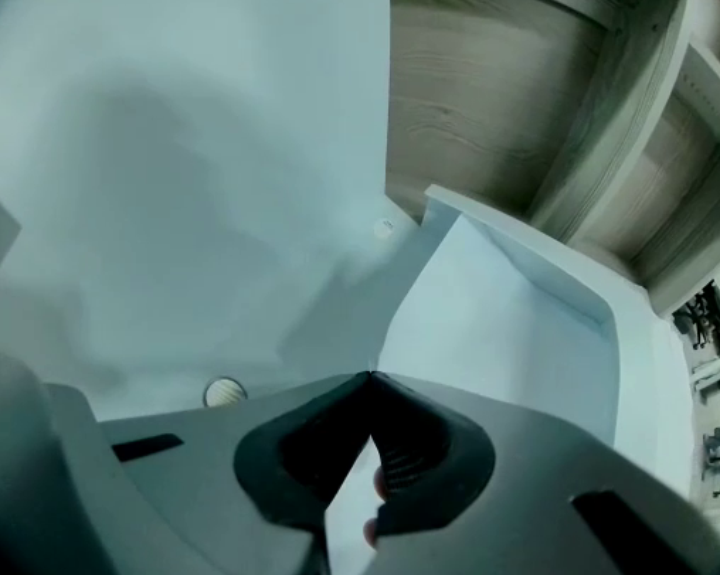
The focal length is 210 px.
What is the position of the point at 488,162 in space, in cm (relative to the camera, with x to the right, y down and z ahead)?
(18.1, -17.6, 24.3)

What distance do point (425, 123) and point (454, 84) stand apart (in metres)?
0.066

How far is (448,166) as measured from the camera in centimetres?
27.4

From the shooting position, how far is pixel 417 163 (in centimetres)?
29.0

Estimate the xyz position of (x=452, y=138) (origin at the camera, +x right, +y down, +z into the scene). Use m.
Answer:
(0.127, -0.206, 0.239)

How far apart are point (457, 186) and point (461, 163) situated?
0.123 ft

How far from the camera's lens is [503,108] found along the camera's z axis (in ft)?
0.589

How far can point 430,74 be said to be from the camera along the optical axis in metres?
0.185

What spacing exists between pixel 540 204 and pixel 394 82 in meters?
0.264

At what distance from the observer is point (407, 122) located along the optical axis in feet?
0.811

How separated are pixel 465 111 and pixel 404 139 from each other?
0.315 feet

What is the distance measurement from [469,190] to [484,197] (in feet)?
0.082

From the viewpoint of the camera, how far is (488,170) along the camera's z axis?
0.251m

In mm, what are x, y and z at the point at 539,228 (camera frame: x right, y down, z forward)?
(245, -77, 230)

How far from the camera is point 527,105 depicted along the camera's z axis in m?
0.162

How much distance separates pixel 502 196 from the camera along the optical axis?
0.269m

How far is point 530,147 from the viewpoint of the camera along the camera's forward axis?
0.199m
